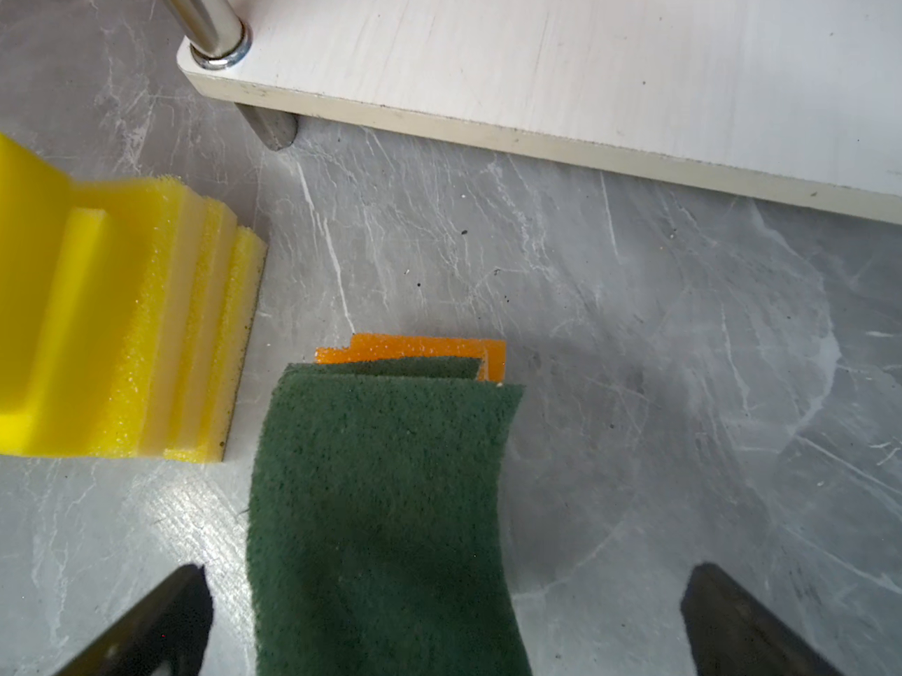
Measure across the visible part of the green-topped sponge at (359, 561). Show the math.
Physical size ≈ 6.4 cm
Endpoints: (248, 568), (500, 554)
Apparent size = √((500 − 248)² + (568 − 554)²) = 252 px
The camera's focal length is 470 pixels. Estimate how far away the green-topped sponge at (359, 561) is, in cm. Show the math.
Distance = focal length × physical size / apparent size = 470 × 6.4 / 252 = 11.9 cm
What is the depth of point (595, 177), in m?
0.27
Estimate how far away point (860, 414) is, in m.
0.22
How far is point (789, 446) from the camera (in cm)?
22.1
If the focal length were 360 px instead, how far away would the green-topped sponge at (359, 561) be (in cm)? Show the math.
Distance = focal length × physical size / apparent size = 360 × 6.4 / 252 = 9.1 cm
